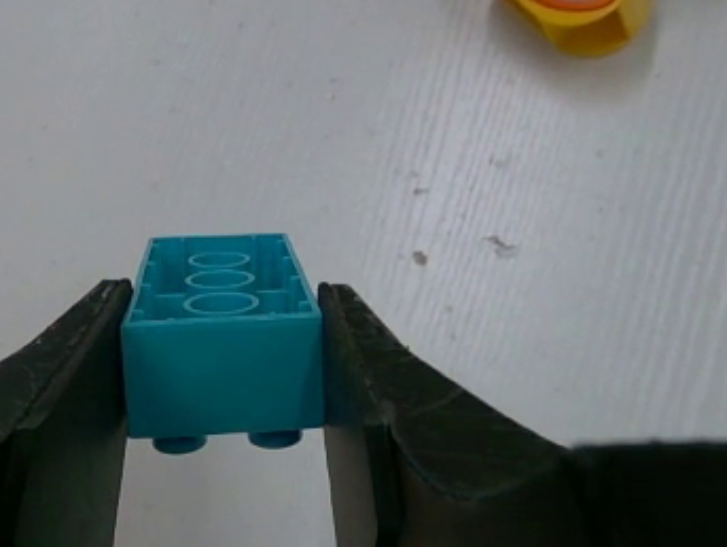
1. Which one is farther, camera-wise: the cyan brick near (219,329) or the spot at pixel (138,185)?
Probably the spot at pixel (138,185).
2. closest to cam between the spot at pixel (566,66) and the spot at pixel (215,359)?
Closer: the spot at pixel (215,359)
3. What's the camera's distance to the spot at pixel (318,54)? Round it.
32 centimeters, roughly.
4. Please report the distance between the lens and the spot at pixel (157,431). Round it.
It's 13 centimeters away.
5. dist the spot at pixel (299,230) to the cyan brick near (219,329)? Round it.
Around 18 centimeters.
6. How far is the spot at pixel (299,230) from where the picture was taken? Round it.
It's 31 centimeters away.
